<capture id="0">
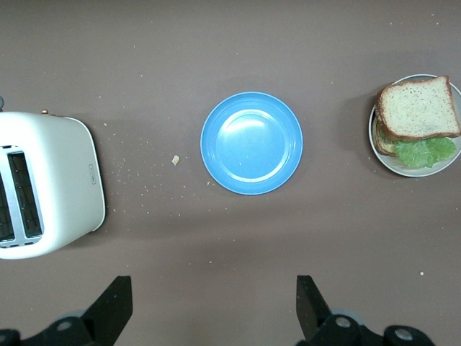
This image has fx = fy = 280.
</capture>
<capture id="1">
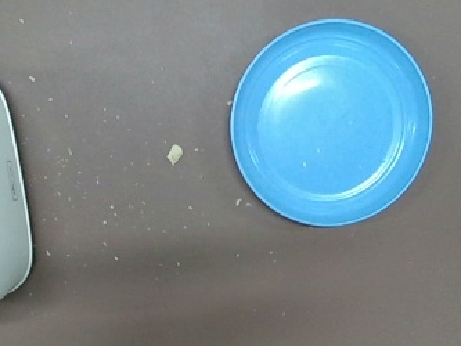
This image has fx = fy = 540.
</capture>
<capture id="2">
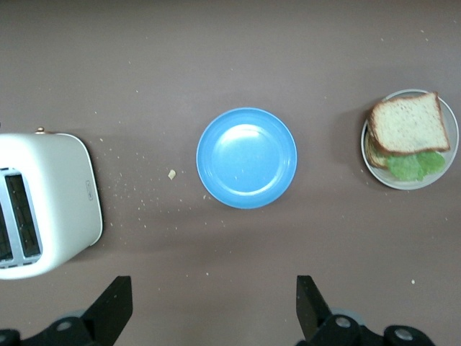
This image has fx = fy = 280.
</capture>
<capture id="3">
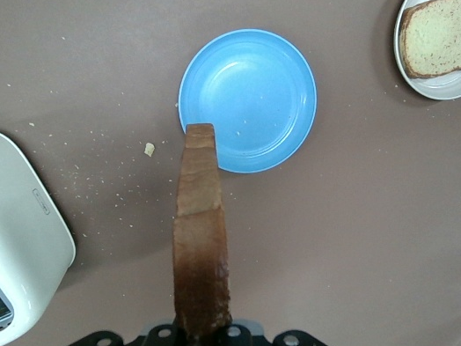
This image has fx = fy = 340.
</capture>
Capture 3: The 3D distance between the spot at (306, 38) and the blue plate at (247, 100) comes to 122 millimeters.
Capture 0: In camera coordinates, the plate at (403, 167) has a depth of 562 millimeters.
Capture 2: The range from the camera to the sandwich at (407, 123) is 529 millimeters.
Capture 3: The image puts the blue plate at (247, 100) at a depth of 493 millimeters.
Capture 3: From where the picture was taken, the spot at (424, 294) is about 673 millimeters away.
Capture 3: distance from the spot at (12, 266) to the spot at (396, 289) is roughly 644 millimeters
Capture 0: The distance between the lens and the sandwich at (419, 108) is 515 millimeters.
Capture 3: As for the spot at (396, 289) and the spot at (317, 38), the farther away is the spot at (396, 289).
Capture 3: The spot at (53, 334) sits 550 millimeters from the camera.
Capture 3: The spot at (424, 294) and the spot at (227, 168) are 493 millimeters apart.
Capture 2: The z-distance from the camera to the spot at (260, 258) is 599 millimeters.
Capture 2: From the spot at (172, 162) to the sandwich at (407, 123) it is 465 millimeters.
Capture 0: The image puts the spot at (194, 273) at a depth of 593 millimeters.
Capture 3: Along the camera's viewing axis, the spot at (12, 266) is 348 millimeters out.
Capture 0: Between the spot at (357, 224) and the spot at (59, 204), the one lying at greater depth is the spot at (357, 224).
